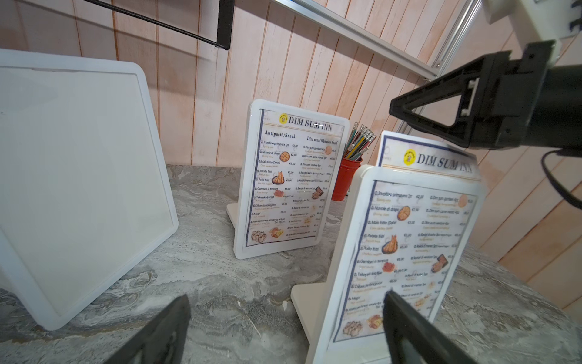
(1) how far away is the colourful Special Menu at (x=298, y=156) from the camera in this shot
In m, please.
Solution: 0.284m
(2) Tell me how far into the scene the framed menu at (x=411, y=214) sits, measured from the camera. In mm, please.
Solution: 186mm
